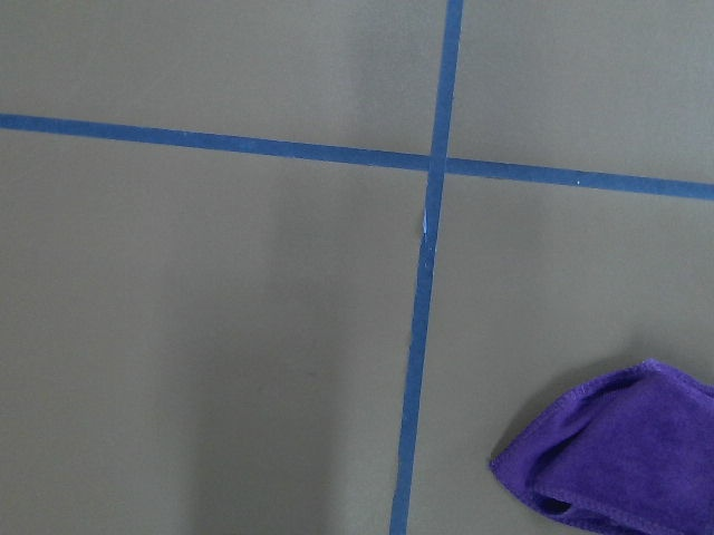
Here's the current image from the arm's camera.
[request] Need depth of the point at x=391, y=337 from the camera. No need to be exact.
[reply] About 32 centimeters from the camera.
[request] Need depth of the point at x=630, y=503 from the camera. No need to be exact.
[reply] About 28 centimeters from the camera.
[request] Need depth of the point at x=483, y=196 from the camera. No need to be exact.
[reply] About 32 centimeters from the camera.
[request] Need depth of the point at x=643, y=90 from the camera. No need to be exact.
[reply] About 32 centimeters from the camera.
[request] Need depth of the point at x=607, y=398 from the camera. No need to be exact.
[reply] About 29 centimeters from the camera.
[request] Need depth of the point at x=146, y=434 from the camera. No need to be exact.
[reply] About 32 centimeters from the camera.
